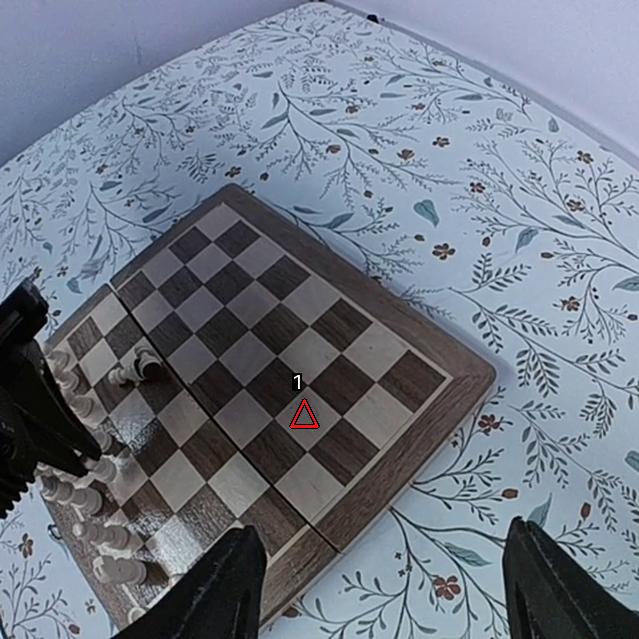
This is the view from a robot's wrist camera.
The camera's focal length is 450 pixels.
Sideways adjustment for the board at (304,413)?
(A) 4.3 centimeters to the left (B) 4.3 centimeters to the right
A

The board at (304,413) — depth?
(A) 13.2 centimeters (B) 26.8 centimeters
B

